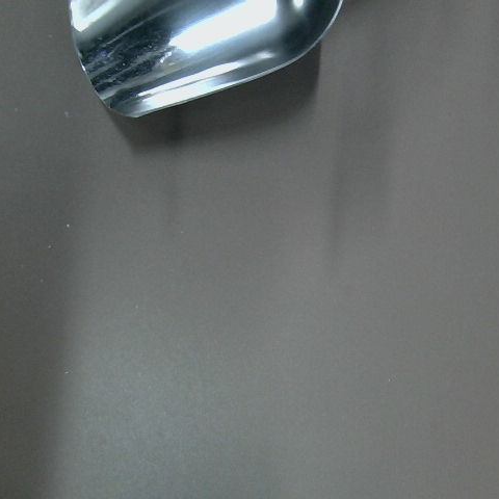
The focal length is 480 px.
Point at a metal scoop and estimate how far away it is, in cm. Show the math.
Pixel: (153, 54)
Opposite edges: (80, 58), (297, 58)
Size in pixels = 297 - 80 = 217 px
Physical size: about 11.9 cm
Depth = focal length * physical size / size in pixels = 480 * 11.9 / 217 = 26.3 cm
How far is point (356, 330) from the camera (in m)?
0.303
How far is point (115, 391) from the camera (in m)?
0.291
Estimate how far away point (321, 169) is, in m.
0.291
